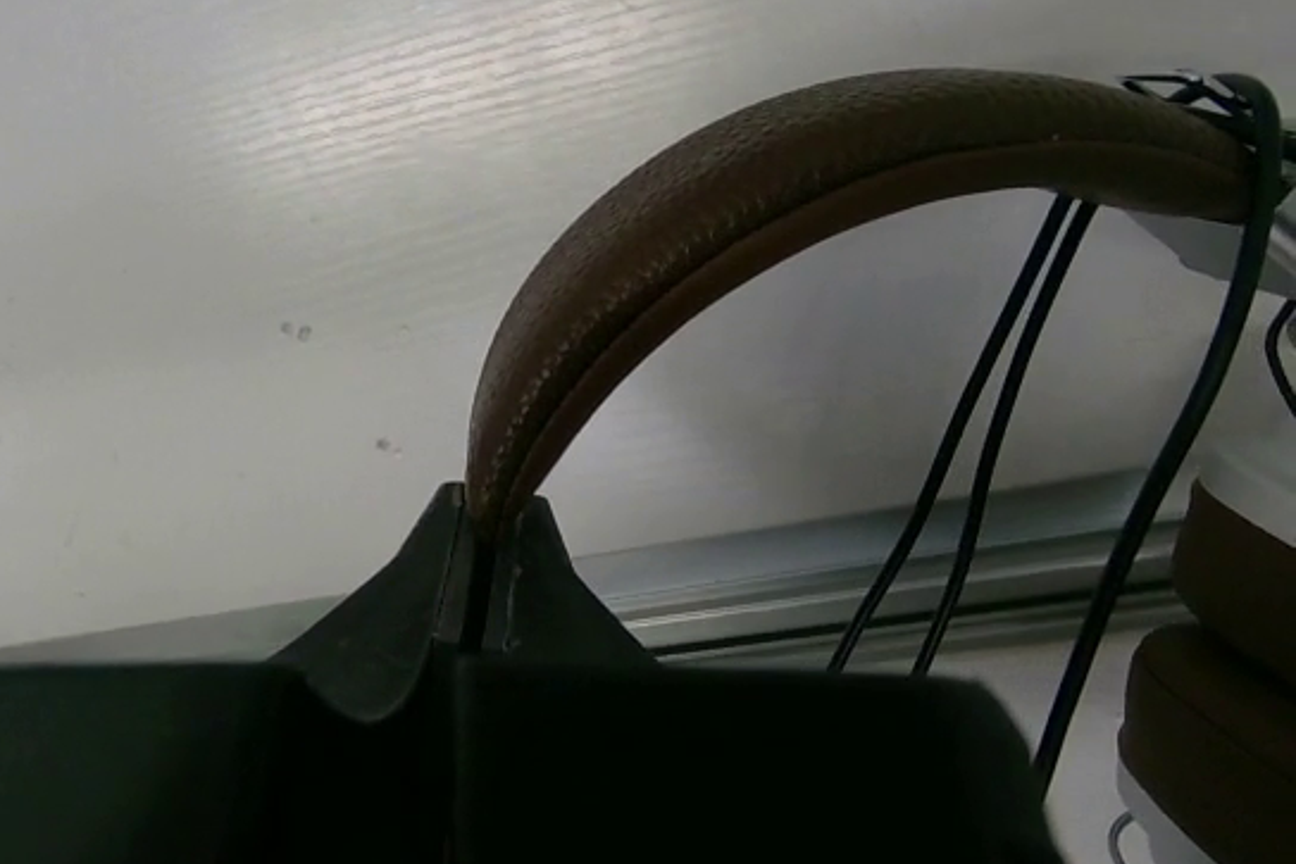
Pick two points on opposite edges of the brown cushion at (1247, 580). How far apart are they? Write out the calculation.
True size: about 1.9 cm
Edge pixels: (1214, 630), (1277, 538)
Apparent size = sqrt((1277 - 1214)^2 + (630 - 538)^2) = 112 px
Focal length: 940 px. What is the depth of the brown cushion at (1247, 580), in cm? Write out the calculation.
Depth = focal length * true size / apparent size = 940 * 1.9 / 112 = 15.9 cm
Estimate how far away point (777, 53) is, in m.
0.218
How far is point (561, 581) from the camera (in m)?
0.102
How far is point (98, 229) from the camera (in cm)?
26.7
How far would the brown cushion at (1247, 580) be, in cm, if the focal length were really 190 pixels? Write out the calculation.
Depth = focal length * true size / apparent size = 190 * 1.9 / 112 = 3.2 cm
